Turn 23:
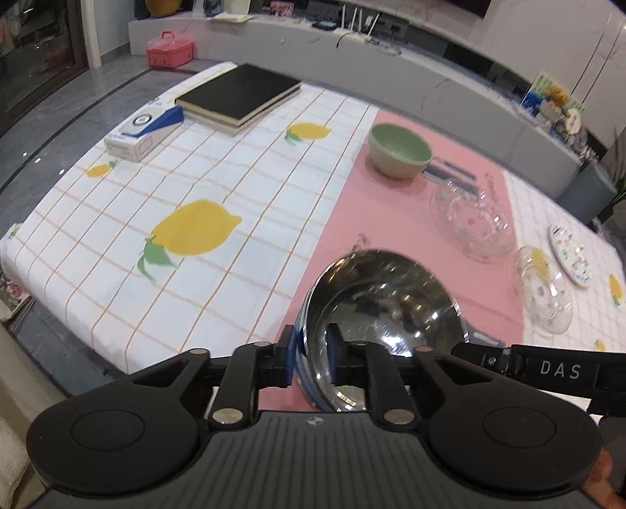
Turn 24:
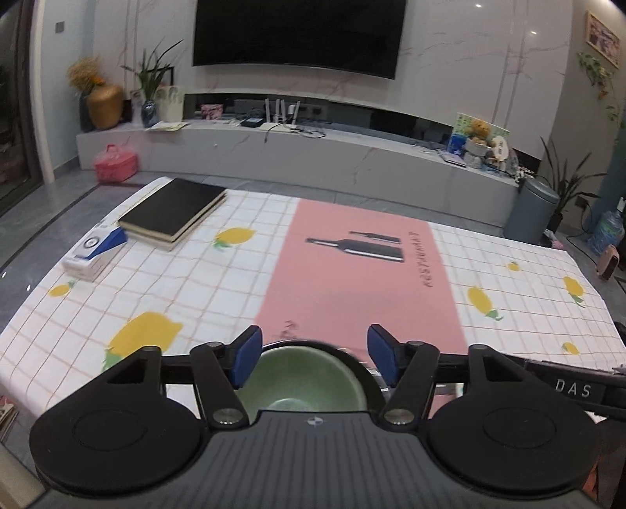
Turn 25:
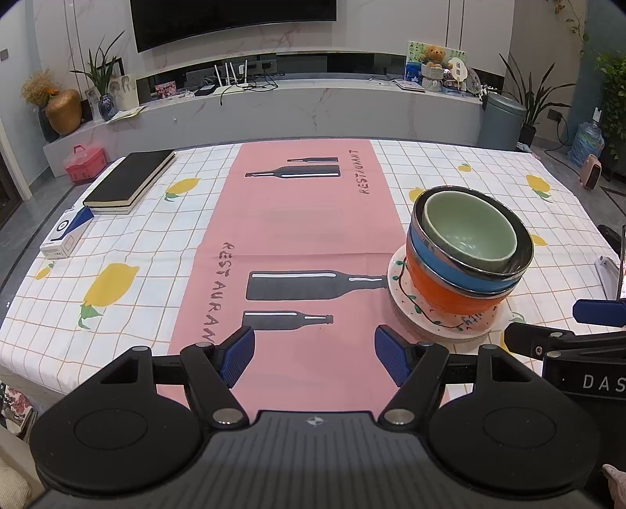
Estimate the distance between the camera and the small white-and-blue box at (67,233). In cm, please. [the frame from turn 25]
38.5 cm
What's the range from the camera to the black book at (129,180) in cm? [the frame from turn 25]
50.0 cm
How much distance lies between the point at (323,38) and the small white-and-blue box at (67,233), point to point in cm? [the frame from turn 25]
163.1 cm
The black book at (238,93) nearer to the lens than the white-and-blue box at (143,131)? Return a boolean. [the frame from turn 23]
false
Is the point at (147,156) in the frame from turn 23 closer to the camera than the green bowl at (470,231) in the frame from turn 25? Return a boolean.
false
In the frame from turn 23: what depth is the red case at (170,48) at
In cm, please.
123.4 cm
